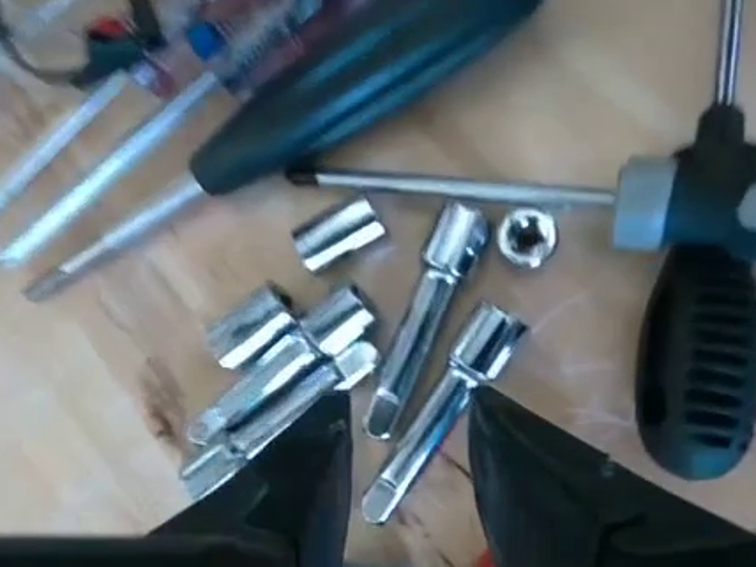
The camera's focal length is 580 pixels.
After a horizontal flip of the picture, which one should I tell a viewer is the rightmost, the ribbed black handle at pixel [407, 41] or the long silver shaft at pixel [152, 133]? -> the long silver shaft
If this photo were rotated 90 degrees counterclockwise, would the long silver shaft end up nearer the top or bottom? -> bottom
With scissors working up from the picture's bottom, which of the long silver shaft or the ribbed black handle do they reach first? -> the long silver shaft
